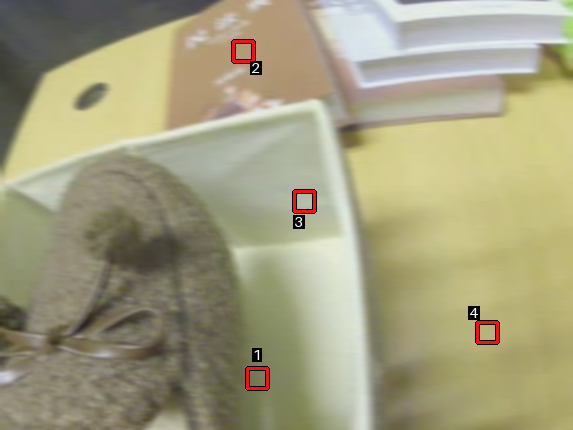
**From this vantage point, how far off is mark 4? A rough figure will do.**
Roughly 25 cm.

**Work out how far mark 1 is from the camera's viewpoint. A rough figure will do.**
Close to 26 cm.

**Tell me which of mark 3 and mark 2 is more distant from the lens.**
Mark 2 is more distant.

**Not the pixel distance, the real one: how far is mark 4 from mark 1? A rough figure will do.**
Straight line: 16 cm.

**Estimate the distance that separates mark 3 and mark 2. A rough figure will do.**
23 cm or so.

